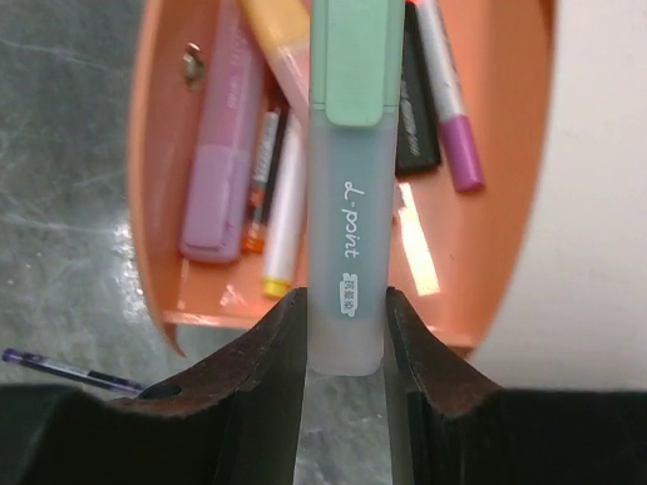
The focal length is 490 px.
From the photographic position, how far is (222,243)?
0.623 feet

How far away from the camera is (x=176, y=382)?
3.19 inches

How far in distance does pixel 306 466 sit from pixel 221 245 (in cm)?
23.6

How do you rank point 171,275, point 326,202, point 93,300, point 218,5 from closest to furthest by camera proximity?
1. point 326,202
2. point 171,275
3. point 218,5
4. point 93,300

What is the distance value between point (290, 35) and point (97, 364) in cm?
28.0

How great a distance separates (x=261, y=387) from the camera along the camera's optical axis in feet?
0.263

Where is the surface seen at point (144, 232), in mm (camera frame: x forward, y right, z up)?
(158, -55, 3)

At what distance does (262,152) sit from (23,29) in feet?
1.031

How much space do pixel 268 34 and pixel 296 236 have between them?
8.0 cm

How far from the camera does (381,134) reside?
125 mm

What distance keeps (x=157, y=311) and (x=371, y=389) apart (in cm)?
23.6

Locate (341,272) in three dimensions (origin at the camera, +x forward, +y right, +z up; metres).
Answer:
(0.134, 0.005, -0.008)

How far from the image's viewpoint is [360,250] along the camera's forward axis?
13.4cm

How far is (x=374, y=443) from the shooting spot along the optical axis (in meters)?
0.364

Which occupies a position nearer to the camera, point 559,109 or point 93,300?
point 559,109

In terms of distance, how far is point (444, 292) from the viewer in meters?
0.200

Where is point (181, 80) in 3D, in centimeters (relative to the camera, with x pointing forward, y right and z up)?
(17.9, -5.0, 5.7)

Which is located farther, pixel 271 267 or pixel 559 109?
pixel 271 267

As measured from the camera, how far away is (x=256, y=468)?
7.7 centimetres

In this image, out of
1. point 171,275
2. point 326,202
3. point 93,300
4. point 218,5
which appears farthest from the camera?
point 93,300

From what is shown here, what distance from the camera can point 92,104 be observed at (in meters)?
0.391

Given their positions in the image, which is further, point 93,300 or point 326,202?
point 93,300

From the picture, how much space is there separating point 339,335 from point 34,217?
0.323m
